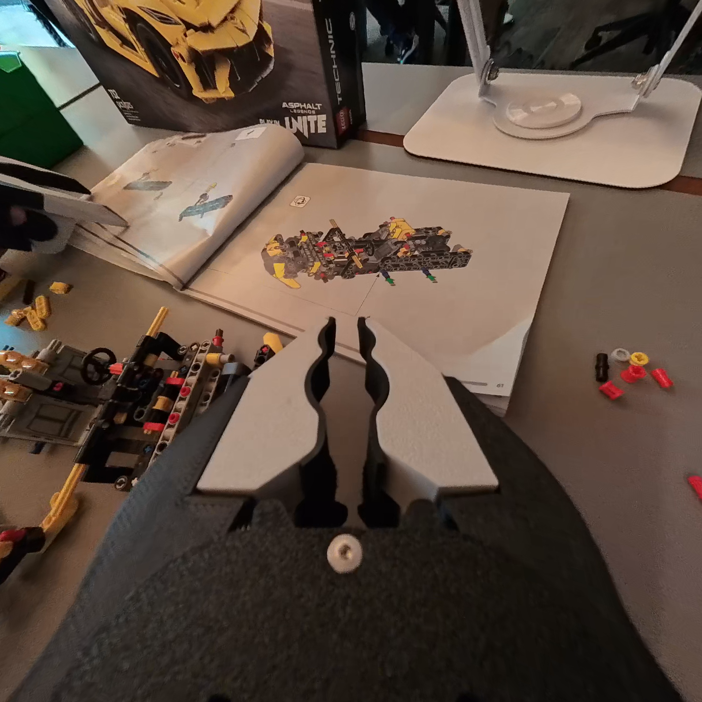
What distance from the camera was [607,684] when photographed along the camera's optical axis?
0.037 meters

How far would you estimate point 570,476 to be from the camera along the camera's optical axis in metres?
0.144

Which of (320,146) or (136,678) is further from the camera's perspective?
(320,146)

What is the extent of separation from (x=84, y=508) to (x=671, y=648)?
291mm

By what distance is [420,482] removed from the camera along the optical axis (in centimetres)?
6.5

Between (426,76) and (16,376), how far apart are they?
49.8cm

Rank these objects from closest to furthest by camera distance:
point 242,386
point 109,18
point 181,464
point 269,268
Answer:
point 181,464 < point 242,386 < point 269,268 < point 109,18

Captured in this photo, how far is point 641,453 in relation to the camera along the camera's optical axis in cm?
14.3

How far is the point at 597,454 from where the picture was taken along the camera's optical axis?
0.479 ft

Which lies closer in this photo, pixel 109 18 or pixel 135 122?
pixel 109 18

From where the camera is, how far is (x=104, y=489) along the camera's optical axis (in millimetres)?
182

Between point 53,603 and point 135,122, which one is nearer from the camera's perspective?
point 53,603

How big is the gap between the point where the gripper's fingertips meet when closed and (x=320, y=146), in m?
0.282

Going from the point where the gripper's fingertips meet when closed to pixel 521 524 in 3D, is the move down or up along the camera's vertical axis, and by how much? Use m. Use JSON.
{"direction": "down", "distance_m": 0.049}

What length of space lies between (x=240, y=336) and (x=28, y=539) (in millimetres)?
156

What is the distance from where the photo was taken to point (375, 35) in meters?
2.192

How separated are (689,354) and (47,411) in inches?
14.57

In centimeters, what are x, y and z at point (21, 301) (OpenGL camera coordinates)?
(-32.5, 4.9, -29.1)

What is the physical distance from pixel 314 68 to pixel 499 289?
10.34 inches

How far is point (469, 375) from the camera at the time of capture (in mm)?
172

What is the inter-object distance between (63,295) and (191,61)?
0.929ft

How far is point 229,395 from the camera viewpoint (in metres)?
0.088

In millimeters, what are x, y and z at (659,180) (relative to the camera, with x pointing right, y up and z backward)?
(230, 127, -220)

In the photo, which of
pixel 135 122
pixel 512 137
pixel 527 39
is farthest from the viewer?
pixel 527 39

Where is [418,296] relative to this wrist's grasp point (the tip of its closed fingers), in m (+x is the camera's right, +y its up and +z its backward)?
(0.049, 0.023, -0.056)

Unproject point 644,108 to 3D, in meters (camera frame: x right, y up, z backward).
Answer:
(0.260, 0.214, -0.261)

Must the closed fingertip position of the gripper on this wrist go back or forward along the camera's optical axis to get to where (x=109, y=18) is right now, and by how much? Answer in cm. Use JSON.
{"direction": "forward", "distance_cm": 17.2}
